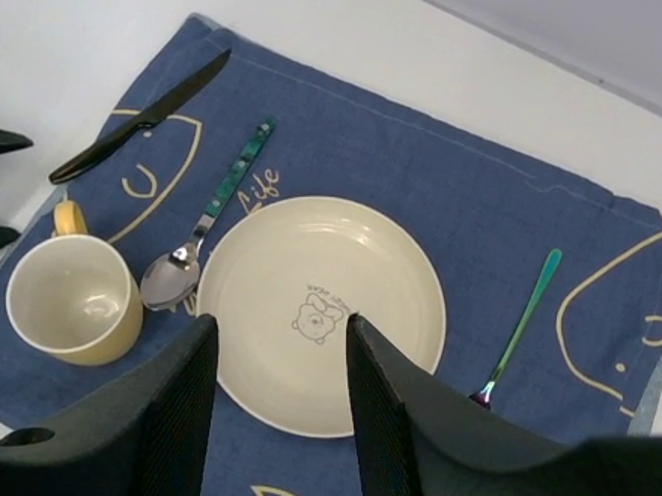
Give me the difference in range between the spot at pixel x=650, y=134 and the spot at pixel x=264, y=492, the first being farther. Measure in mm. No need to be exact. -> 178mm farther.
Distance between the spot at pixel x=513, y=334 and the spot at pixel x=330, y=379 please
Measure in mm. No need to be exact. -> Around 161mm.
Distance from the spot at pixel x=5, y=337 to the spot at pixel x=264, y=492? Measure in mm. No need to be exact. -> Somewhere around 236mm.
